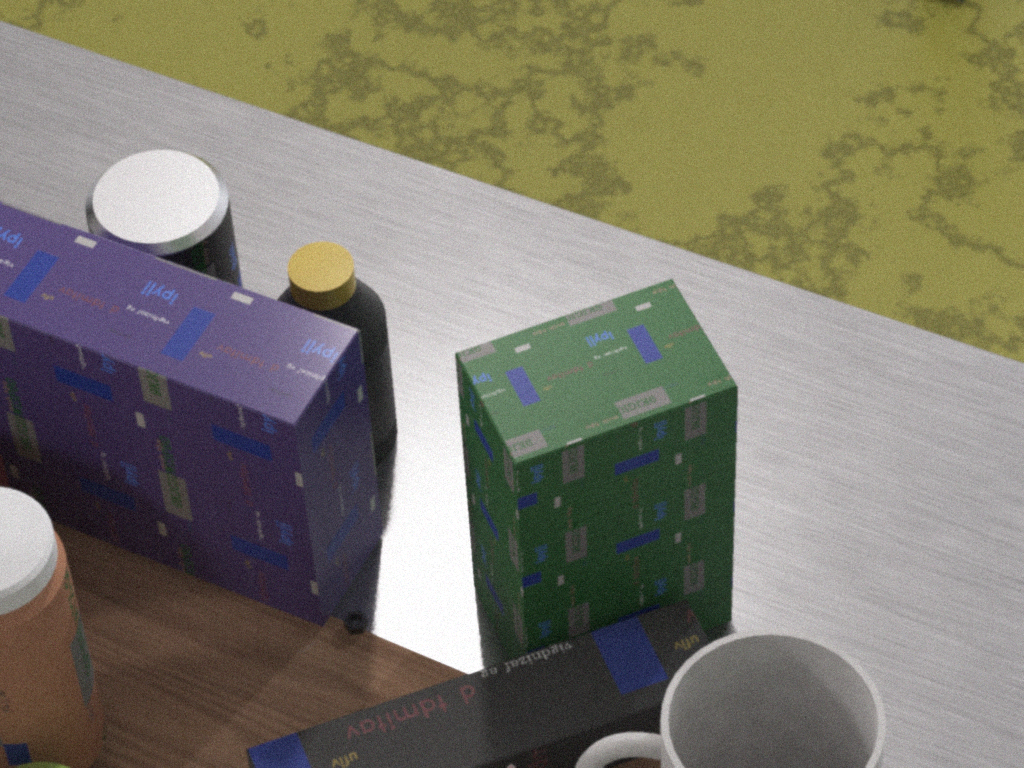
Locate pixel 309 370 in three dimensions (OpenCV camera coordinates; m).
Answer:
(-0.086, -0.006, 1.375)

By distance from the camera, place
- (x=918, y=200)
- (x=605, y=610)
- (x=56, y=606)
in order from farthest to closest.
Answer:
(x=918, y=200) → (x=605, y=610) → (x=56, y=606)

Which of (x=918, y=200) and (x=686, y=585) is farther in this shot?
(x=918, y=200)

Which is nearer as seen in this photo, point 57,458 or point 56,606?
point 56,606

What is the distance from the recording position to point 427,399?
1.555 meters

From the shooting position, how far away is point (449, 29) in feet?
9.860

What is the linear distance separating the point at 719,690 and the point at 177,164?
14.24 inches

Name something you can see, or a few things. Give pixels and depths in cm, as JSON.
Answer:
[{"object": "box", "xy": [599, 469], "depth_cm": 133.9}]

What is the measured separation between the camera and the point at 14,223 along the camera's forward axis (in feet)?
4.708

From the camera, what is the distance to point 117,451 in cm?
143.9

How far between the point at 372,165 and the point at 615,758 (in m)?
0.443

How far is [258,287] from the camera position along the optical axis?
1605mm

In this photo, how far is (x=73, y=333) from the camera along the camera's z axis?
1.393 m

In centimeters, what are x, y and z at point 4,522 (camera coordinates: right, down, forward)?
(-20.9, 5.7, 132.7)

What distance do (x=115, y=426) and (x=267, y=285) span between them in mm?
201

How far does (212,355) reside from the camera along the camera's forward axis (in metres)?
1.382

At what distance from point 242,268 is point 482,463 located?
11.18 inches

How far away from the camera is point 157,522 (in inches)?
57.83
